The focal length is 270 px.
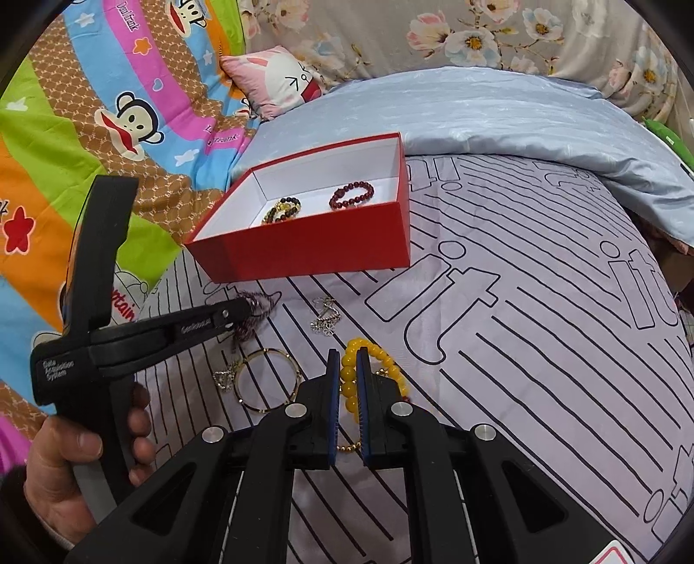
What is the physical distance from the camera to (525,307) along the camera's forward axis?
0.17 m

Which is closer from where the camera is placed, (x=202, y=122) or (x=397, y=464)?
(x=397, y=464)

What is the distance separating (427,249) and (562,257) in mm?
131

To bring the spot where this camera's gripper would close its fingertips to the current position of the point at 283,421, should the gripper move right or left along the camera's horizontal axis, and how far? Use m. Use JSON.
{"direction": "left", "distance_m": 0.021}

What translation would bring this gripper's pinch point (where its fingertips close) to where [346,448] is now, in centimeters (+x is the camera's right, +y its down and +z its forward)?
(-0.2, 6.1, 1.8)

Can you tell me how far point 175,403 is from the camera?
0.657 ft

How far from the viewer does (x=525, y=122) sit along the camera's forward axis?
0.33m

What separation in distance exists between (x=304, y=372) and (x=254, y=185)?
30.6cm

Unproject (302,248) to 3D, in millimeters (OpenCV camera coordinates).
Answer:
(-40, -38, 229)

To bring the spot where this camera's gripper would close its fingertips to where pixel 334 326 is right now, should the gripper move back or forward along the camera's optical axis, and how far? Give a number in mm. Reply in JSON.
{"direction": "forward", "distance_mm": 82}

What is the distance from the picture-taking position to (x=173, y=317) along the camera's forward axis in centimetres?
11.0

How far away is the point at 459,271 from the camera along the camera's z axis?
210 millimetres

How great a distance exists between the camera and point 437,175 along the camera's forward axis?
1.046ft

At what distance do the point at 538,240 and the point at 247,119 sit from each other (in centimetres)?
81.5

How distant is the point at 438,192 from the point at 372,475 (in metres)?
0.29

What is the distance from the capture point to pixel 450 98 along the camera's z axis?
1.622 feet

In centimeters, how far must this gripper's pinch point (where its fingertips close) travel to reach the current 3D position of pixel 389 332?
7.2

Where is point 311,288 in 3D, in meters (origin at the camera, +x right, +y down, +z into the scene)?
(-0.034, -0.003, 0.245)

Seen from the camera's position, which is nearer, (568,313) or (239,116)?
(568,313)

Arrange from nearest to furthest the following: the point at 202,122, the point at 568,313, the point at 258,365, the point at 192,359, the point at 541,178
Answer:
the point at 568,313, the point at 258,365, the point at 192,359, the point at 541,178, the point at 202,122

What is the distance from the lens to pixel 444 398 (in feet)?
0.50

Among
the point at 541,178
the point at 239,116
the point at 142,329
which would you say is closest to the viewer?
the point at 142,329

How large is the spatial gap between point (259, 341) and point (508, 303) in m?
0.21

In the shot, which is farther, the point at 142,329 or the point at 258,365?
the point at 258,365

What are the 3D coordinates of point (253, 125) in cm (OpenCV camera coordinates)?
(-31.1, -54.6, 71.8)

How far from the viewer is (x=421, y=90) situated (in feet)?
1.99

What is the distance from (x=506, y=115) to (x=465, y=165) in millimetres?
224
